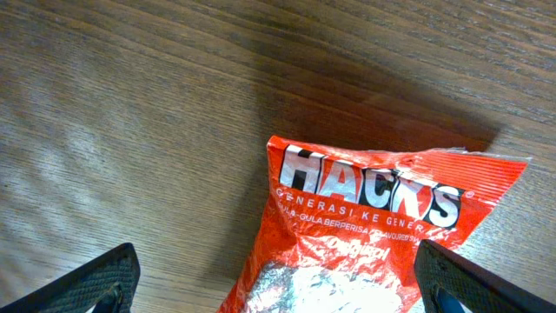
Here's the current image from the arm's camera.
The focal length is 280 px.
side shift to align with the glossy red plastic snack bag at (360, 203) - right 4 cm
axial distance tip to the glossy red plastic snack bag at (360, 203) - 3 cm
